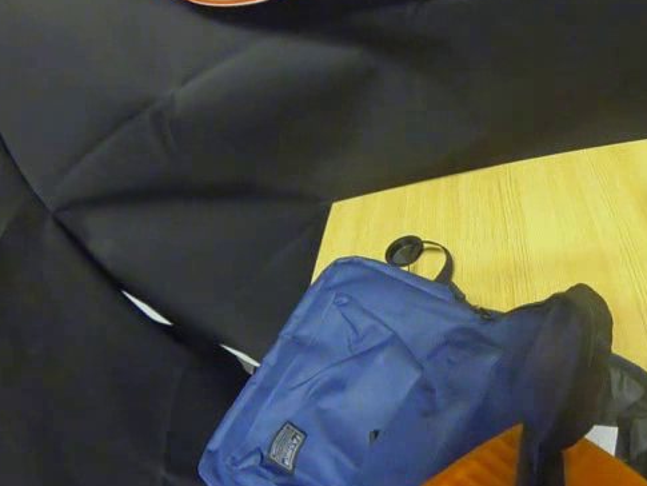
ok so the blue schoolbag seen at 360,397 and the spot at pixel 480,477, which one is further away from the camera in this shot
Looks like the blue schoolbag seen at 360,397.
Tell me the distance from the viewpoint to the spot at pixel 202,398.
The spot at pixel 202,398 sits about 72.4 centimeters away.
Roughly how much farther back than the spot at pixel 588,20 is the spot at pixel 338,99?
My estimate is 19.2 centimeters.
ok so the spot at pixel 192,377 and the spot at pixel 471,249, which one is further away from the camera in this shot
The spot at pixel 192,377, I'd say.
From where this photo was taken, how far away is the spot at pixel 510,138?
About 54.4 centimeters.
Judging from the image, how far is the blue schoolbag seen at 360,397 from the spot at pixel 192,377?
Best guess: 48.2 centimeters.
